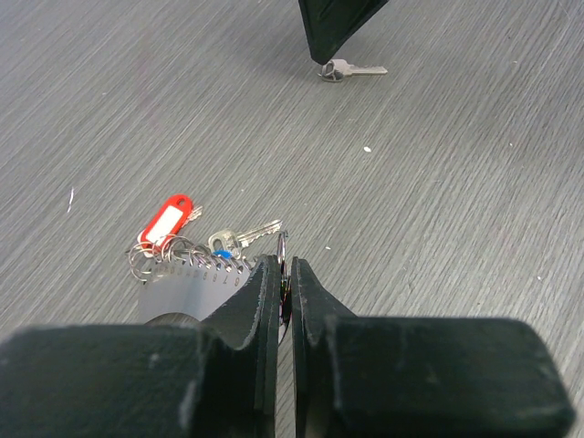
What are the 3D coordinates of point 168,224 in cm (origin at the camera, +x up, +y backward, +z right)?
(-0.2, -26.0, -9.0)

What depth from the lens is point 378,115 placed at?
271mm

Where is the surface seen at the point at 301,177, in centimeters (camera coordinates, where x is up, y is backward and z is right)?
(3.2, -26.0, 0.6)

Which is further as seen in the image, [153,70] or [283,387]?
[153,70]

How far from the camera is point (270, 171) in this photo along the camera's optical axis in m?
0.267

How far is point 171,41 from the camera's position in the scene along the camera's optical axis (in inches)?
13.70

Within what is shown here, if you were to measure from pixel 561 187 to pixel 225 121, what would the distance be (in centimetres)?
24.4

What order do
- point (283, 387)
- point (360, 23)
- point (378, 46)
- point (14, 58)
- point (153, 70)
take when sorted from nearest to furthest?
point (283, 387) → point (360, 23) → point (378, 46) → point (153, 70) → point (14, 58)

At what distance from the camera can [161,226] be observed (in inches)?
10.22

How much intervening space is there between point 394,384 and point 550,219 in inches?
9.47

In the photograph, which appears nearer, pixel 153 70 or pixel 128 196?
pixel 128 196

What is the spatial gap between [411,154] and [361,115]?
1.98 inches

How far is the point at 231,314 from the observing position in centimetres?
8.6

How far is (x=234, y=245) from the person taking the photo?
24.8 centimetres

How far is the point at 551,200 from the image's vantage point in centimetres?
22.3

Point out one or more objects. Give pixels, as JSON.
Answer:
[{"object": "keyring", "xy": [182, 248]}]

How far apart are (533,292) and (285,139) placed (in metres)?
0.192

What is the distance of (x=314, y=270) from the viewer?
0.231 metres
